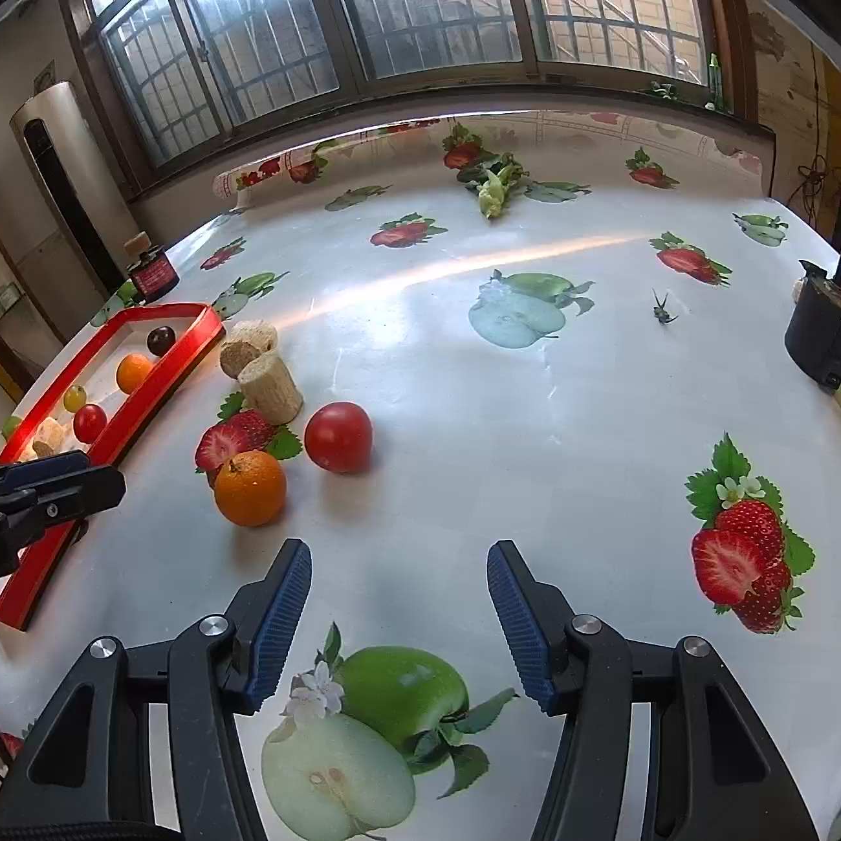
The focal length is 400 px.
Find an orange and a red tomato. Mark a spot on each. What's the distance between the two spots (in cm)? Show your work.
Orange: pixel (251, 483), depth ≈ 16.4 cm
Red tomato: pixel (338, 436), depth ≈ 17.2 cm
Gap in the image plane ≈ 4.3 cm
Depth gap = 17.2 - 16.4 = 0.8 cm
Straight-line distance = √(gap in the image plane² + depth gap²) = √(4.3² + 0.8²) = 4.4 cm
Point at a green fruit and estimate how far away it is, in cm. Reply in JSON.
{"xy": [398, 690], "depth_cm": 12.4}
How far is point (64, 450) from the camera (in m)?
0.271
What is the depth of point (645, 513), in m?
0.140
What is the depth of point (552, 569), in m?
0.138
